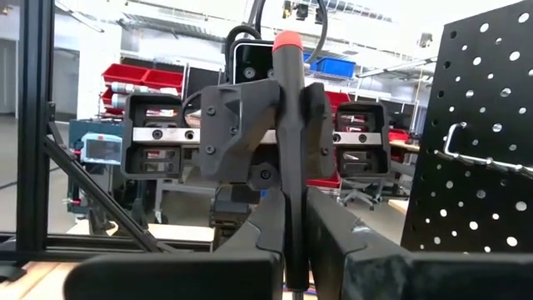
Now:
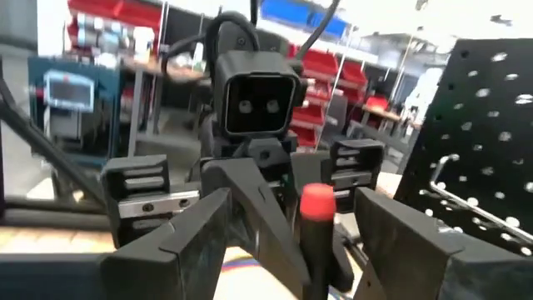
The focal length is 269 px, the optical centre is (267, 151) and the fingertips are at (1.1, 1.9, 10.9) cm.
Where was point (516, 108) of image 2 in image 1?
[511, 64]
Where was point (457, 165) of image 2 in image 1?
[467, 132]
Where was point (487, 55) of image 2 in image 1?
[472, 29]
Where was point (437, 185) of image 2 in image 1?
[452, 152]
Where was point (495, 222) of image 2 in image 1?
[511, 171]
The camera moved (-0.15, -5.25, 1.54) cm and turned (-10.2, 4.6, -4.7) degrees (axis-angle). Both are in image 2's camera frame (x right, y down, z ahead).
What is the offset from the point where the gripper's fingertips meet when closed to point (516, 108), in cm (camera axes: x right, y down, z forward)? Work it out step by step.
Match in image 1: (511, 64)
Lens distortion: small
Corrected for the turn = (511, 64) rotated by (10.2, -4.6, 4.7) degrees = (497, 36)
Parallax in y = 36 - 108 = -72 px
Pixels from centre = 36 - 151 = -115 px
Depth = (focal length * move down - pixels from centre * move ahead) / parallax = (269 * (-5.25) - (-115) * 1.54) / (-72) = (-1412.25 - (-177.1)) / (-72) = -1235.15 / (-72) = 17.2 cm
Right of the camera ≈ 16.1 cm
Down from the camera ≈ -2.7 cm
Offset = (right, down, depth) - fingertips = (16.1, -2.7, 17.2) - (1.1, 1.9, 10.9) = (15.0, -4.6, 6.3) cm
Between the fingers? no
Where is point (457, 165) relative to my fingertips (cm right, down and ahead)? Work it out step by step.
Match in image 1: (467, 132)
Lens distortion: small
Corrected for the turn = (467, 132) rotated by (10.2, -4.6, 4.7) degrees = (442, 100)
Parallax in y = 100 - 165 = -65 px
Pixels from centre = 100 - 151 = -51 px
Depth = (focal length * move down - pixels from centre * move ahead) / parallax = (269 * (-5.25) - (-51) * 1.54) / (-65) = (-1412.25 - (-78.54)) / (-65) = -1333.71 / (-65) = 20.5 cm
Right of the camera ≈ 14.7 cm
Down from the camera ≈ 1.1 cm
Offset = (right, down, depth) - fingertips = (14.7, 1.1, 20.5) - (1.1, 1.9, 10.9) = (13.6, -0.8, 9.6) cm
Between the fingers? no
